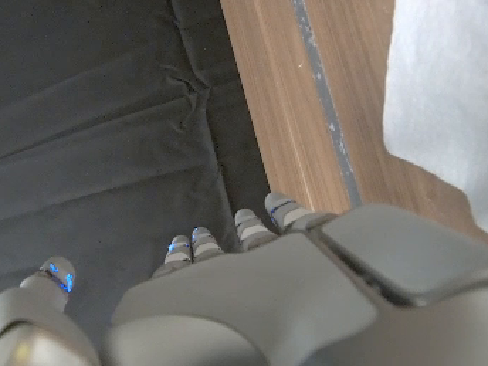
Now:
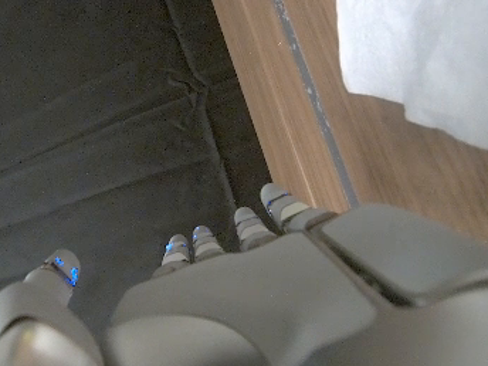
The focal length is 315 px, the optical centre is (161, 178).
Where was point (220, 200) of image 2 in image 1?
[217, 209]
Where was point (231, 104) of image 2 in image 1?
[233, 108]
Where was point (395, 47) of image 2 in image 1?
[465, 129]
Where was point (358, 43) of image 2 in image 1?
[413, 108]
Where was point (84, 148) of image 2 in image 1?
[75, 144]
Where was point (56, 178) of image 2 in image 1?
[43, 174]
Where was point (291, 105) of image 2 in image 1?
[306, 132]
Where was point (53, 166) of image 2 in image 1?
[40, 162]
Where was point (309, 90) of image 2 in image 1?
[332, 126]
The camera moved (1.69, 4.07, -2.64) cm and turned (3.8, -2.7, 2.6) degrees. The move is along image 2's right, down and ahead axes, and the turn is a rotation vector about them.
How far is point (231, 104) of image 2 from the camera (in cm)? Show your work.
Match in image 1: (233, 108)
Lens distortion: small, but non-square pixels can throw off triangulation
Estimated depth ≈ 53.2 cm
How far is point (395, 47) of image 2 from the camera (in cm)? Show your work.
Match in image 1: (465, 129)
Lens distortion: small, but non-square pixels can throw off triangulation
Estimated depth ≈ 14.6 cm
